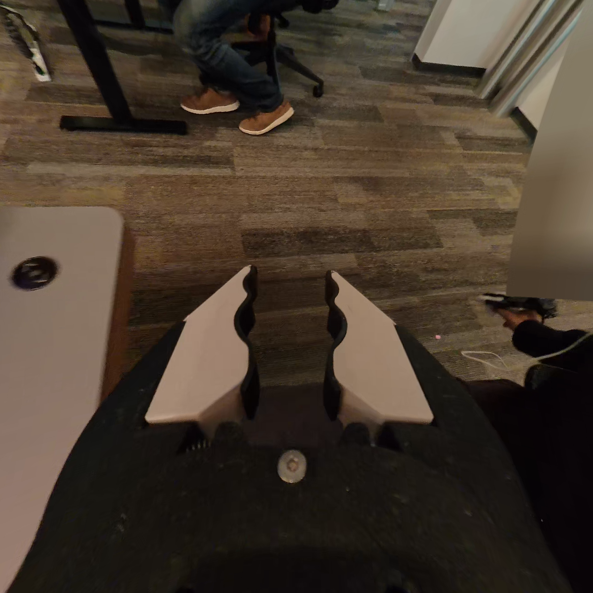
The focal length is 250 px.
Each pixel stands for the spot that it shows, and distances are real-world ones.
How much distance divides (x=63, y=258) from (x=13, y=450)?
6.04 inches

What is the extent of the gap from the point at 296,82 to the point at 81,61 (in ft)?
4.187

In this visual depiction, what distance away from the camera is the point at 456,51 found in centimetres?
194.1

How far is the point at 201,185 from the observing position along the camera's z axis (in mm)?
1199

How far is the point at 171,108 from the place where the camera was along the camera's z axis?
1390 millimetres

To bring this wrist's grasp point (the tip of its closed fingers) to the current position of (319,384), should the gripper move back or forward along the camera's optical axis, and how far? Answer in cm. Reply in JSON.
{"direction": "forward", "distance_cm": 23.2}

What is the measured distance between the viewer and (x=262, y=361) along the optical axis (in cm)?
90.9

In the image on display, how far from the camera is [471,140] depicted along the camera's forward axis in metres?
1.727

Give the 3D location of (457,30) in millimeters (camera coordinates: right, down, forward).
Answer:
(1185, -1955, 1830)

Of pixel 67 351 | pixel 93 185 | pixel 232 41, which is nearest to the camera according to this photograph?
pixel 67 351

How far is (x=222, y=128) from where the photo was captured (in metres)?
1.390

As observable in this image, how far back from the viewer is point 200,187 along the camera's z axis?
119.5 centimetres

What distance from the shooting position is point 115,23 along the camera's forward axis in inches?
63.23

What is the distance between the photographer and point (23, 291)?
0.691 ft

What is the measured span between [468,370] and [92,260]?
1.232 m

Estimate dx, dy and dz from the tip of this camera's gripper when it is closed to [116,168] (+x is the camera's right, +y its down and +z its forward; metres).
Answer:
(-0.841, -0.585, 1.009)

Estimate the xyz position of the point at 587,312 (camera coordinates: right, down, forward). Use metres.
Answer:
(1.485, 0.083, 1.270)

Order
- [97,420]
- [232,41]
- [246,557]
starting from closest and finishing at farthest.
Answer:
[246,557], [97,420], [232,41]

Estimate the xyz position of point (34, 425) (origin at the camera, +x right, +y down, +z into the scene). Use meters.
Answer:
(-0.184, 0.091, 0.174)

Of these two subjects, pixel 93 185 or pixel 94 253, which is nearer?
pixel 94 253

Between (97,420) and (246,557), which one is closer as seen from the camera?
(246,557)

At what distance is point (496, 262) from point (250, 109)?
1.627 m

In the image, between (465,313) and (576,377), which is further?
(465,313)

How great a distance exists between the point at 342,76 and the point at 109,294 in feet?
7.622

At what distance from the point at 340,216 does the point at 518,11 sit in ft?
7.036

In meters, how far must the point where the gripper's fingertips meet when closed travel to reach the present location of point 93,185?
1.390

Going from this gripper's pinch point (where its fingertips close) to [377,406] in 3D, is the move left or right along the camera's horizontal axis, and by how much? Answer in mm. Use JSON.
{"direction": "right", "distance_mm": 21}
